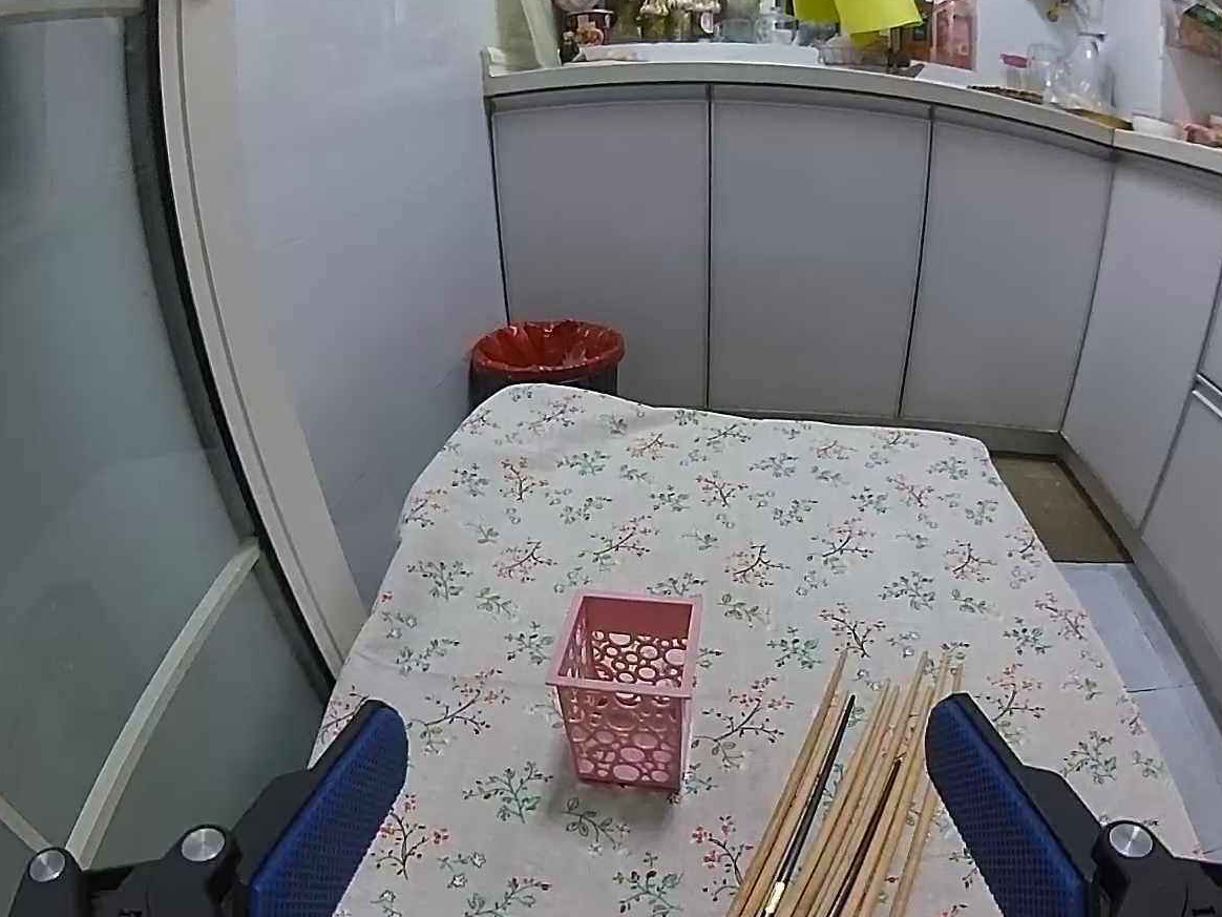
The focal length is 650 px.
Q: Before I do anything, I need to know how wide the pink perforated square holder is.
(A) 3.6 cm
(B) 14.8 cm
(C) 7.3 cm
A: C
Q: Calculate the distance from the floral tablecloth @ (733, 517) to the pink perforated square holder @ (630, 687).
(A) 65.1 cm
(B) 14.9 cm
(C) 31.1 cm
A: C
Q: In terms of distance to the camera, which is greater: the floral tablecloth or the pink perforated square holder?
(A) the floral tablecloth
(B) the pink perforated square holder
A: A
